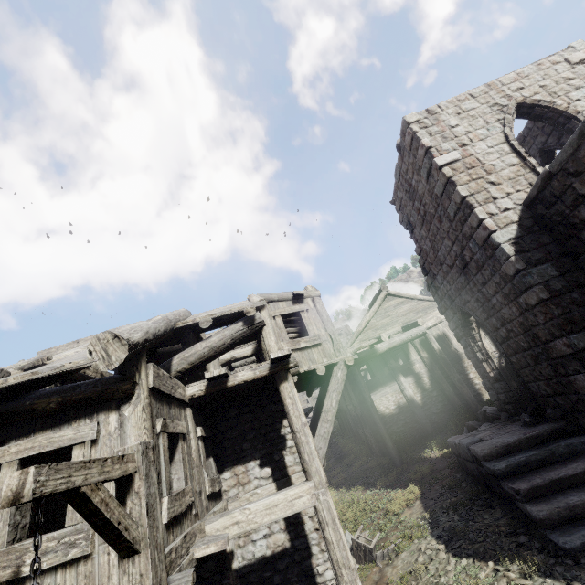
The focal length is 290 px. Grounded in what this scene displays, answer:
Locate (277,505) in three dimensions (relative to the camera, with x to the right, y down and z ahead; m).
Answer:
(-0.30, 4.26, 5.86)

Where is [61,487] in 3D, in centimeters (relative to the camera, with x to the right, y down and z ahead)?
(-162, 137, 205)

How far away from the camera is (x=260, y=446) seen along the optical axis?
8.37 m

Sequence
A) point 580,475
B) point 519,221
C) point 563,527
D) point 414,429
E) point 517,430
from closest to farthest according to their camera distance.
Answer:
point 563,527 → point 580,475 → point 519,221 → point 517,430 → point 414,429

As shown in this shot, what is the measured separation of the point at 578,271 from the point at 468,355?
19.4ft

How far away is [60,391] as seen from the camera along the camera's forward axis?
4.46 metres

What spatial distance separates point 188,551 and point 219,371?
3.09m

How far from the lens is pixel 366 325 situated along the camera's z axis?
18.7 metres

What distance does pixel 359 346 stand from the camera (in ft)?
54.5

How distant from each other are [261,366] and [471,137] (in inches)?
359

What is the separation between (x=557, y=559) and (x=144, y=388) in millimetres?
7753

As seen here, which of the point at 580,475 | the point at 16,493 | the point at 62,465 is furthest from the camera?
the point at 580,475

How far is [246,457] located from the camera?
8.23 meters

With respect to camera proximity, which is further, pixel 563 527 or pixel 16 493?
pixel 563 527

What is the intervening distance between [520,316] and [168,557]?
914 cm

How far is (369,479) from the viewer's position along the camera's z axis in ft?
44.6

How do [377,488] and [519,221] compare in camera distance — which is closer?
[519,221]

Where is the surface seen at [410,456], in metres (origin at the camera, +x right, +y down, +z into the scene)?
(5.68, 7.87, 14.02)

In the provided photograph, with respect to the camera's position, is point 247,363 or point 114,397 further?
point 247,363

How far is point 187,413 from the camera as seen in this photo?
6.67 metres

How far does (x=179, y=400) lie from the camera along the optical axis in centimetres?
635

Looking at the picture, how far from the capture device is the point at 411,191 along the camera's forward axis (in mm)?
11195

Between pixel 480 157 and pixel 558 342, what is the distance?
17.8 feet
